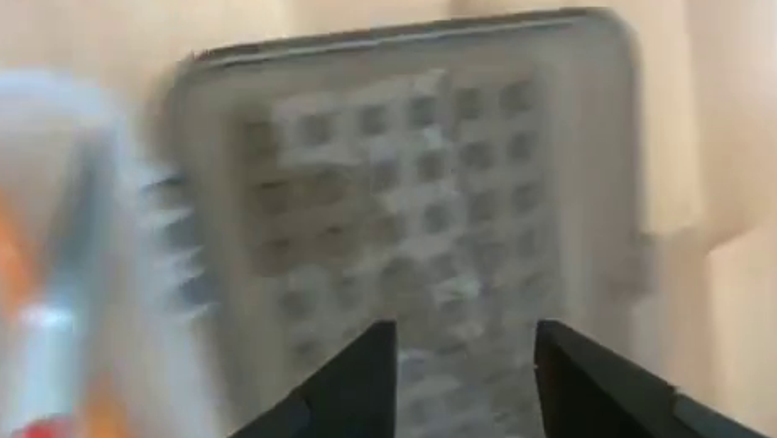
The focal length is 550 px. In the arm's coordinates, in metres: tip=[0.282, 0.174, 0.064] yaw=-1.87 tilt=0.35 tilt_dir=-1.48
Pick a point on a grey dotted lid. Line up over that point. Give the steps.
Grey dotted lid: pixel (409, 190)
Spot straight below the gripper: (373, 262)
Error right in the image ≈ 0.013 m
Error up in the image ≈ 0.023 m
Image right, in the arm's axes = (cos(yaw), sin(yaw)) = (cos(-1.87), sin(-1.87)) = (-0.295, -0.956)
Image up, in the arm's axes = (-sin(yaw), cos(yaw)) = (0.956, -0.295)
Move = error right × image right + error up × image up = 0.013 × (-0.295, -0.956) + 0.023 × (0.956, -0.295) = (0.018, -0.019) m
New position = tip + move = (0.282, 0.174) + (0.018, -0.019) = (0.300, 0.155) m
Distance to move = √(0.018² + (-0.019)²) = 0.026 m
Lined up before moving (within 0.02 m)? 0.026 ≥ 0.02, so no
